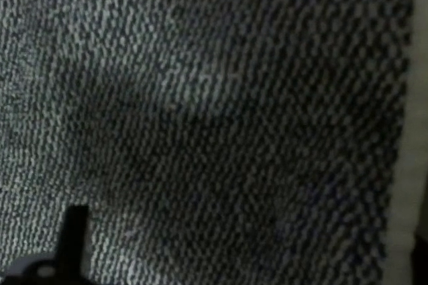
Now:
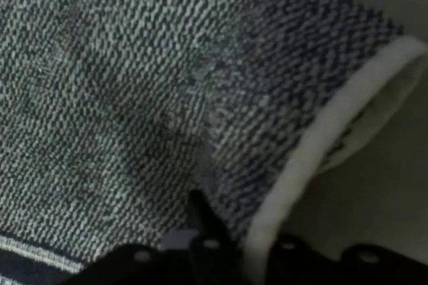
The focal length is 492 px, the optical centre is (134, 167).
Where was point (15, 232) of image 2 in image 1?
hidden
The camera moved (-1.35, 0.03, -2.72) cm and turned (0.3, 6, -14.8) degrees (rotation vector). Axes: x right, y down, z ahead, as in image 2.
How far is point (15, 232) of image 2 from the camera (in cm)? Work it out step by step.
In image 1: hidden, so can't triangulate
Estimated depth ≈ 22.8 cm
